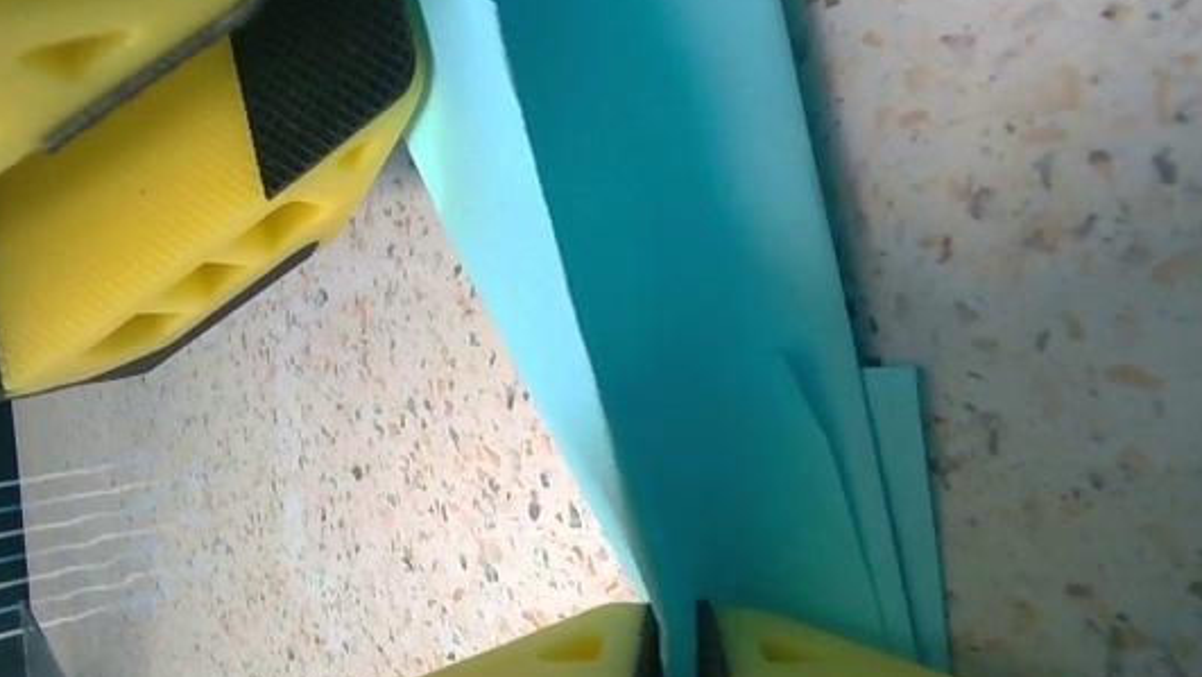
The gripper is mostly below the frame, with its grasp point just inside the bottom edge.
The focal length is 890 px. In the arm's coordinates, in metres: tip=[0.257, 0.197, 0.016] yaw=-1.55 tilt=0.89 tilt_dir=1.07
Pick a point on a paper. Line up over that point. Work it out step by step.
Paper: pixel (664, 218)
Spot straight below the gripper: (679, 648)
Gap right in the image: about -0.001 m
Gap up in the image: about 0.045 m
Image right, in the arm's axes = (cos(yaw), sin(yaw)) = (cos(-1.55), sin(-1.55)) = (0.021, -1.000)
Image up, in the arm's axes = (-sin(yaw), cos(yaw)) = (1.000, 0.021)
Move = gap right * image right + gap up * image up = -0.001 * (0.021, -1.000) + 0.045 * (1.000, 0.021) = (0.045, 0.002) m
Target = tip + move = (0.257, 0.197) + (0.045, 0.002) = (0.302, 0.199) m
Length of the move = sqrt(0.045^2 + 0.002^2) = 0.045 m
Lined up before moving (within 0.02 m)? 0.045 >= 0.02, so no
